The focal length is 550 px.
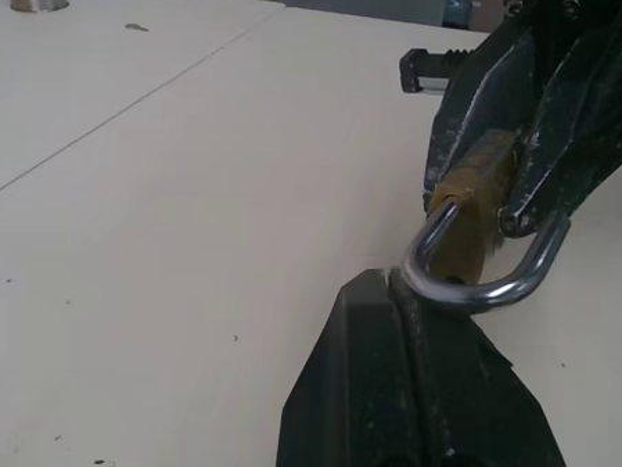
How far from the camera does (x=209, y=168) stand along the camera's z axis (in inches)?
12.34

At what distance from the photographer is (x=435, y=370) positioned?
0.213ft

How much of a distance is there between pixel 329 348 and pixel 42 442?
0.489 feet

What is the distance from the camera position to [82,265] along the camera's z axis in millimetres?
246

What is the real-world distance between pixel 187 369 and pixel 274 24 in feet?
1.356

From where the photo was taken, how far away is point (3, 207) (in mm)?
279

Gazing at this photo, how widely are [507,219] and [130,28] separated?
0.489 meters

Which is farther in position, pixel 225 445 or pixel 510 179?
pixel 225 445

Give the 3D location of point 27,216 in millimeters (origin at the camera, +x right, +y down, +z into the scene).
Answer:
(-139, -8, 274)

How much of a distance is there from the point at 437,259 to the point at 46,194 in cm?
25.8

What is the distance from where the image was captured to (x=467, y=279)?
87 mm

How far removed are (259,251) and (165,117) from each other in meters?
0.153

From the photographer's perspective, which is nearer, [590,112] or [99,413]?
[590,112]

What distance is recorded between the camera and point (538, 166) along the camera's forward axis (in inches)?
3.80

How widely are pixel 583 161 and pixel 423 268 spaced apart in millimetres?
44

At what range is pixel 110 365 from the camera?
0.204 metres

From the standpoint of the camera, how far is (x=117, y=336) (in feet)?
0.705

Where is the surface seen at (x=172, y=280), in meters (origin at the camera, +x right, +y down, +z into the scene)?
(-0.059, 0.020, 0.239)

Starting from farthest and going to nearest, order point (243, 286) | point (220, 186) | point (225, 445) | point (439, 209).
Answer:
point (220, 186) > point (243, 286) > point (225, 445) > point (439, 209)

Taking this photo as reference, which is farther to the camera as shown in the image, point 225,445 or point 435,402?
point 225,445

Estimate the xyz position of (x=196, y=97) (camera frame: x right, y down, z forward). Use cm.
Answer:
(-8.0, -9.5, 38.7)

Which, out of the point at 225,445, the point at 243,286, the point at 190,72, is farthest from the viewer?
the point at 190,72

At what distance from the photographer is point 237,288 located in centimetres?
23.6
